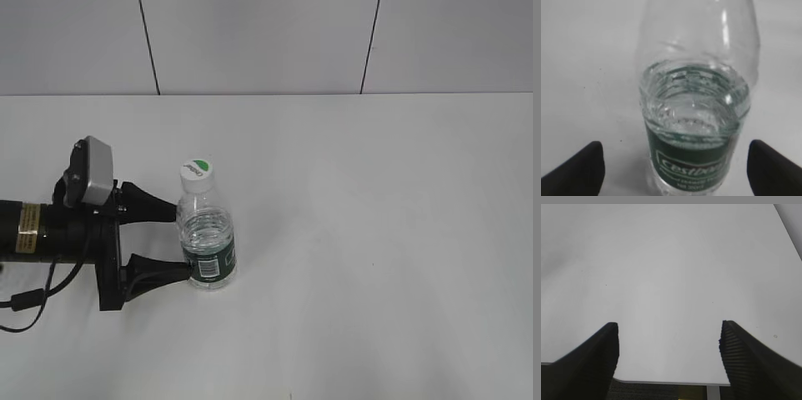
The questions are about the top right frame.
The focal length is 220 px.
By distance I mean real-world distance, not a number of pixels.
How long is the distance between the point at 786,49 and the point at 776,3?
13.9 cm

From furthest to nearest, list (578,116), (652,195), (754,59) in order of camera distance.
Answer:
(754,59)
(578,116)
(652,195)

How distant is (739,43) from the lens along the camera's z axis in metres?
0.305

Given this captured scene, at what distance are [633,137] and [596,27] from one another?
0.209 m

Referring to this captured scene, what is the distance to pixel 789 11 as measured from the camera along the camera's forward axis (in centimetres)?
36.5

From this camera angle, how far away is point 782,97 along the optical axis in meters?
0.238

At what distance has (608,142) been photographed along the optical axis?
20.3cm

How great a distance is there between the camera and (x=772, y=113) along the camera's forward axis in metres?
0.224

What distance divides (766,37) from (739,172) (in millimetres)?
214

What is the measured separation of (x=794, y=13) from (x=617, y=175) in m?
0.364

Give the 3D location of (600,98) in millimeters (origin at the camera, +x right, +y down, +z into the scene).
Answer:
(-78, 0, 239)

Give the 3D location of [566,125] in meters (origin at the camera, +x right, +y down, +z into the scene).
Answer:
(-0.102, 0.026, 0.216)

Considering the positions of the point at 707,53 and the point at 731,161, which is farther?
the point at 707,53

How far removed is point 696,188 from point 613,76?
170 mm

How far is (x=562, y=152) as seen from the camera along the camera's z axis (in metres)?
0.197

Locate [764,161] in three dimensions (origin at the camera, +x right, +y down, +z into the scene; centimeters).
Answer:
(3.9, 2.7, 9.3)

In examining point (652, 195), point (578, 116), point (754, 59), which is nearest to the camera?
point (652, 195)

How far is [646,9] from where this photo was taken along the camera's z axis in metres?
0.373

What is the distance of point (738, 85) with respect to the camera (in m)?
0.246

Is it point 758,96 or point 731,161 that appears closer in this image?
point 731,161

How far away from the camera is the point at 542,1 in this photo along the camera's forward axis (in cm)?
39.7

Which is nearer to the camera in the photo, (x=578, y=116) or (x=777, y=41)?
(x=578, y=116)

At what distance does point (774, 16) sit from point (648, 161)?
310 mm
